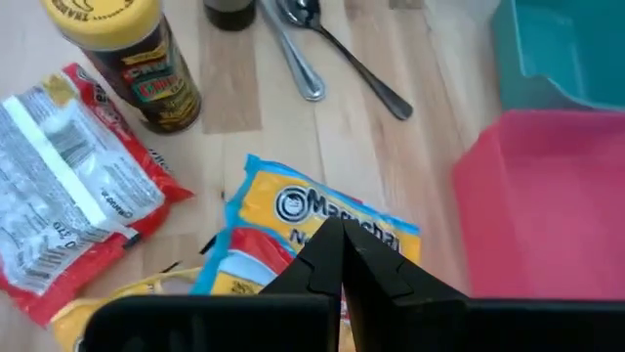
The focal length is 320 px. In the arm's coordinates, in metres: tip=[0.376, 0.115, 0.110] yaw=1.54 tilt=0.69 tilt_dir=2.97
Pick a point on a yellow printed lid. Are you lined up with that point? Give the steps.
Yellow printed lid: pixel (104, 24)
Going straight down, the gripper lands at: (306, 260)
Offset right in the picture ≈ -0.104 m
Offset up in the picture ≈ 0.094 m
Picture right, in the arm's axes = (cos(yaw), sin(yaw)) = (cos(1.54), sin(1.54)) = (0.031, 1.000)
Picture up, in the arm's axes = (-sin(yaw), cos(yaw)) = (-1.000, 0.031)
Move = offset right * picture right + offset up * picture up = -0.104 * (0.031, 1.000) + 0.094 * (-1.000, 0.031) = (-0.097, -0.101) m
Goal = tip + move = (0.376, 0.115) + (-0.097, -0.101) = (0.279, 0.014) m
Distance to move = sqrt((-0.097)^2 + (-0.101)^2) = 0.140 m
Lined up (within 0.02 m)? 0.140 >= 0.02, so no
